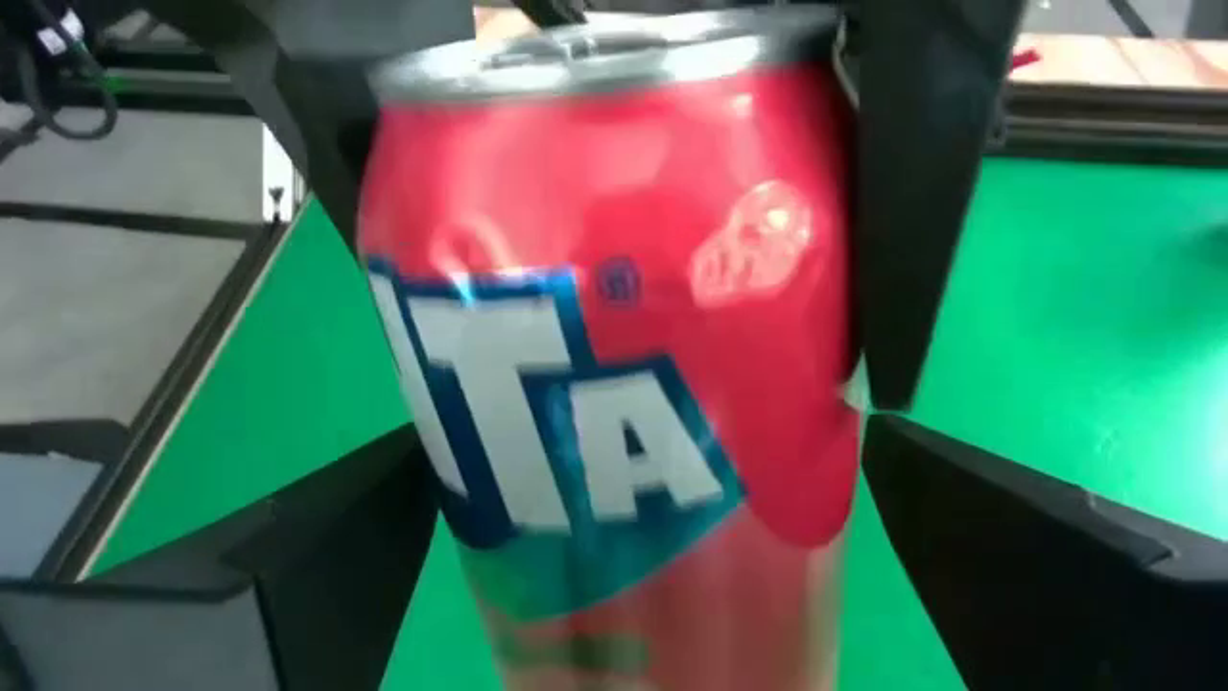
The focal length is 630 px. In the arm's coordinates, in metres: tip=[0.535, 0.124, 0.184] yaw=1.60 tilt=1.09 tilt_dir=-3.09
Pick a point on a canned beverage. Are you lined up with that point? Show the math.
Canned beverage: at (603, 219)
Where the gripper would land if lowered vertically: (670, 444)
Offset right in the image ~ -0.009 m
Offset up in the image ~ -0.014 m (measured parallel to the ground, though from here the point appears above the landing spot)
Image right, in the arm's axes = (cos(yaw), sin(yaw)) = (cos(1.60), sin(1.60)) = (-0.029, 1.000)
Image up, in the arm's axes = (-sin(yaw), cos(yaw)) = (-1.000, -0.029)
Move = offset right * image right + offset up * image up = -0.009 * (-0.029, 1.000) + (-0.014) * (-1.000, -0.029) = (0.014, -0.009) m
Goal = tip + move = (0.535, 0.124) + (0.014, -0.009) = (0.549, 0.115) m
Length of the move = sqrt(0.014**2 + (-0.009)**2) = 0.017 m
Lined up (within 0.02 m)? 0.017 < 0.02, so yes
